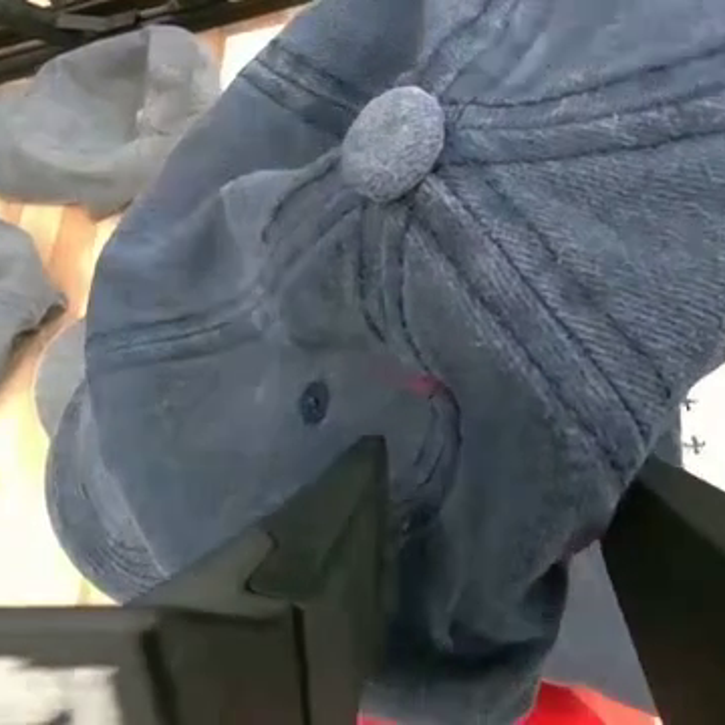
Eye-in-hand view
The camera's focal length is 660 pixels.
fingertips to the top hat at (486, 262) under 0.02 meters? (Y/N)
N
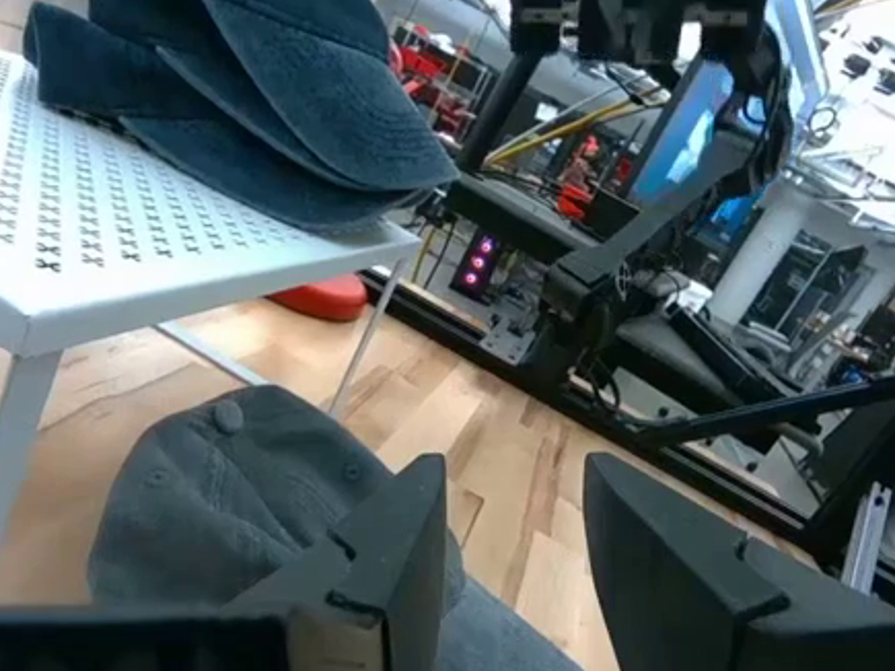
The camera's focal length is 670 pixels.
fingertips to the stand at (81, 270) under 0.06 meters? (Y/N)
N
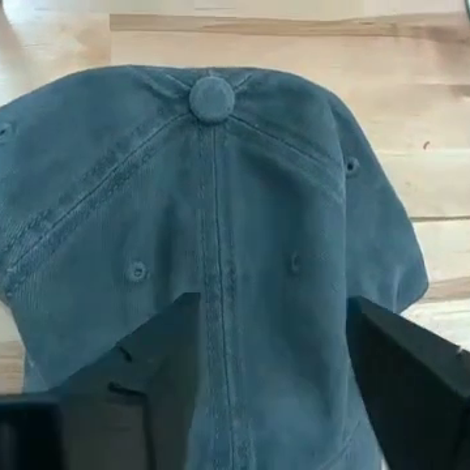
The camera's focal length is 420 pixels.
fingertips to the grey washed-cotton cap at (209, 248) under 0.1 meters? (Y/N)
Y
